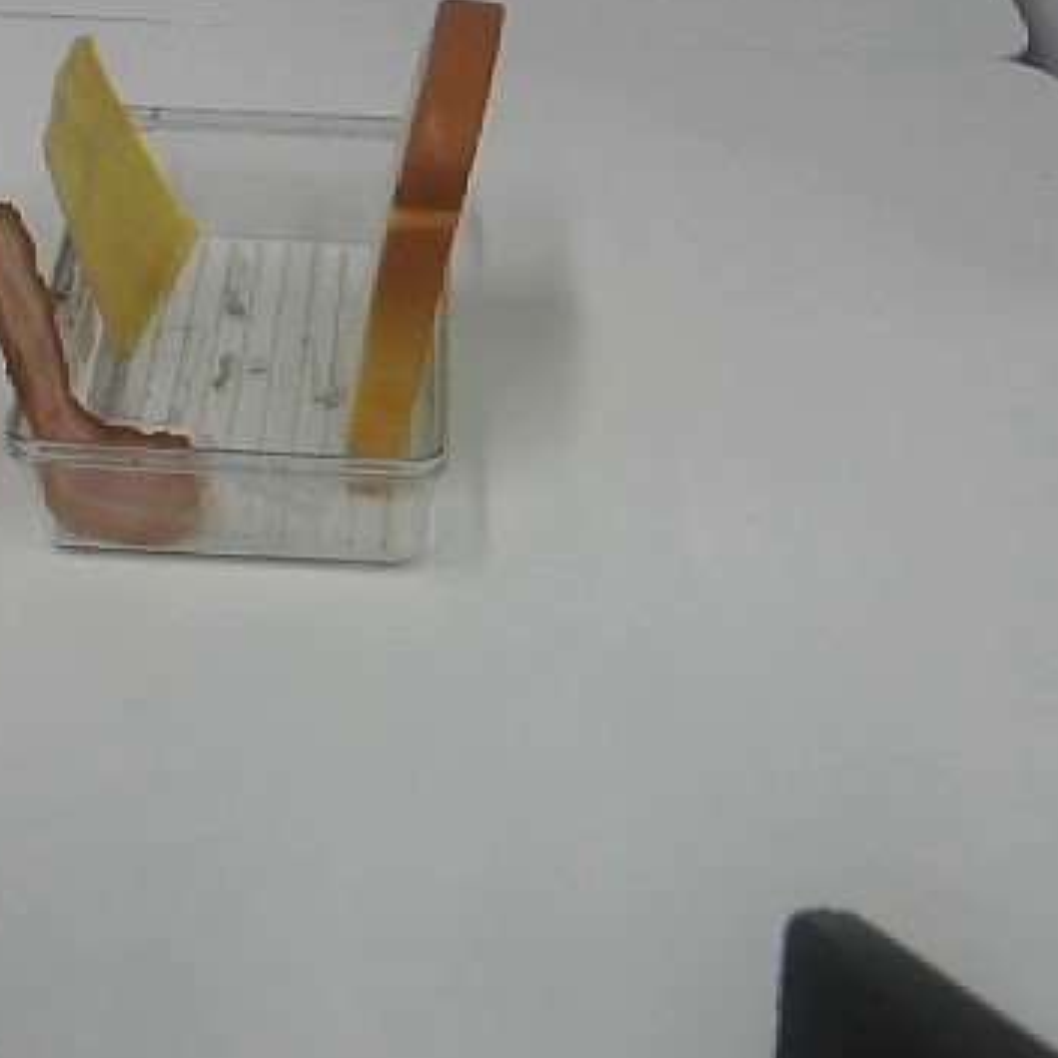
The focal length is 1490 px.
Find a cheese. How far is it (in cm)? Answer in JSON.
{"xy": [118, 226], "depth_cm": 53.3}
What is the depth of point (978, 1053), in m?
0.093
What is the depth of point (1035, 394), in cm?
53.1
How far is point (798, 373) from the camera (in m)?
0.537
